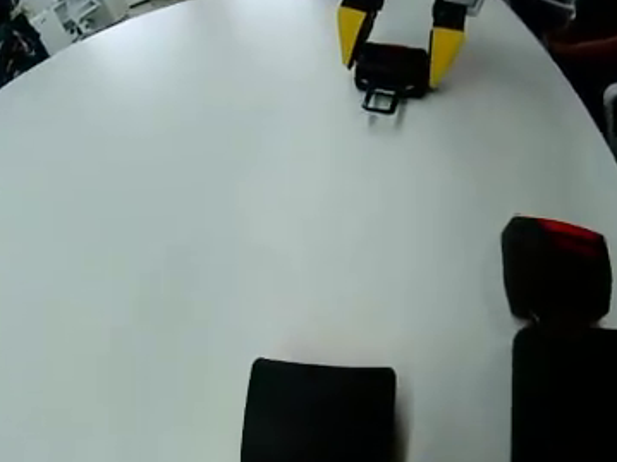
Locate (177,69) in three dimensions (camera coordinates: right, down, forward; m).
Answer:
(-0.123, -0.163, 0.314)

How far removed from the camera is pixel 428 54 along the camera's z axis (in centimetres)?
22.9

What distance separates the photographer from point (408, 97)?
239 millimetres

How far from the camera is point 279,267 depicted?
17.4 cm

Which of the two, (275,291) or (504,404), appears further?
(275,291)

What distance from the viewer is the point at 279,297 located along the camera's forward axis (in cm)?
16.4

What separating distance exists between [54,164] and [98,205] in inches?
4.15

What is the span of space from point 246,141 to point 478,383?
0.192m

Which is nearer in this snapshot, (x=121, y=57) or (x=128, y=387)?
(x=128, y=387)

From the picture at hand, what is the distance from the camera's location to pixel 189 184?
0.704 ft

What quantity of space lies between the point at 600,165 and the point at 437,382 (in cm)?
20.6

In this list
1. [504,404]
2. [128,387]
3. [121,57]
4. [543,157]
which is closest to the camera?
[504,404]

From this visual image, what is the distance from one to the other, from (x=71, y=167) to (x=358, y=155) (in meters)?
0.227

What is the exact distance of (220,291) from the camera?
170 mm

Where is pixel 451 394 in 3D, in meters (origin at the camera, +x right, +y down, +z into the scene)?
(0.060, 0.065, 0.130)

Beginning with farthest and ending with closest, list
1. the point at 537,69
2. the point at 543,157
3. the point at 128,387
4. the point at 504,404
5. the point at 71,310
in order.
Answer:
the point at 537,69 > the point at 543,157 > the point at 71,310 > the point at 128,387 > the point at 504,404

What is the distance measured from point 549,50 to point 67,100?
52.7cm

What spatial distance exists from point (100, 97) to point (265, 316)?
0.313 metres

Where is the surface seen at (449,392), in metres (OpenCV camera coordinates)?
(0.059, 0.064, 0.131)

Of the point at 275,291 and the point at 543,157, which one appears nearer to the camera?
the point at 275,291

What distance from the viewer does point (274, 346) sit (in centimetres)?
15.1

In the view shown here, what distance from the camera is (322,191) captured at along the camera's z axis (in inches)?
7.80

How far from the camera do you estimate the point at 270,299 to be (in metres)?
0.164
